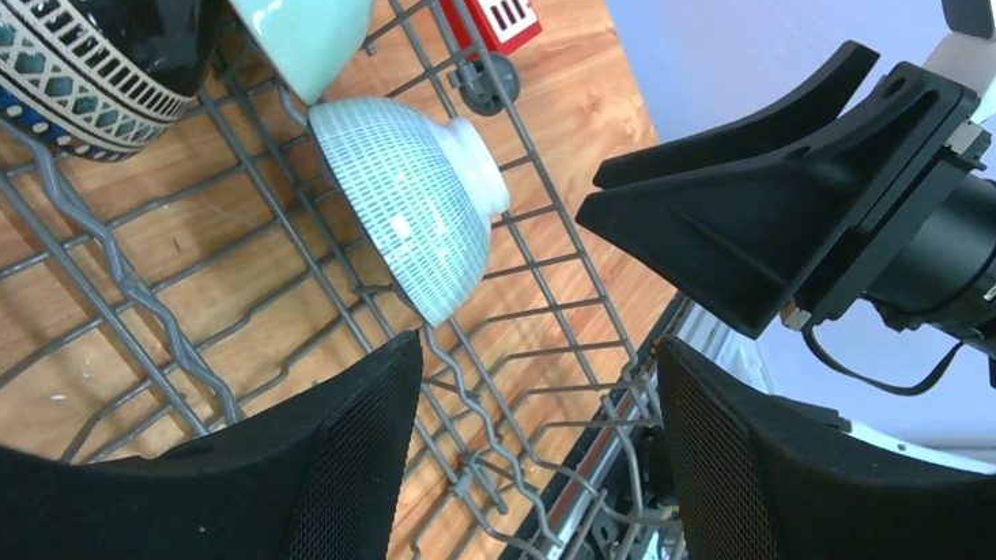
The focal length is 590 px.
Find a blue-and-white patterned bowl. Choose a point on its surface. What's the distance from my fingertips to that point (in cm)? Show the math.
Where the fingertips would meet: at (537, 345), depth ≈ 14.9 cm
Blue-and-white patterned bowl: at (415, 167), depth ≈ 22.7 cm
Ahead = object depth − fingertip depth = 22.7 − 14.9 = 7.8 cm
Right of the fingertips ≈ -4.7 cm
Down from the fingertips ≈ -5.9 cm
Distance = √(ahead² + right² + down²) = √(7.8² + (-4.7)² + (-5.9)²) = 10.9 cm
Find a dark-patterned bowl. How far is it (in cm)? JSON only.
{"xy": [86, 15], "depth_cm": 15.2}
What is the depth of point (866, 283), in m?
0.200
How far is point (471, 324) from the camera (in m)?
0.368
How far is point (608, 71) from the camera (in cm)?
56.7
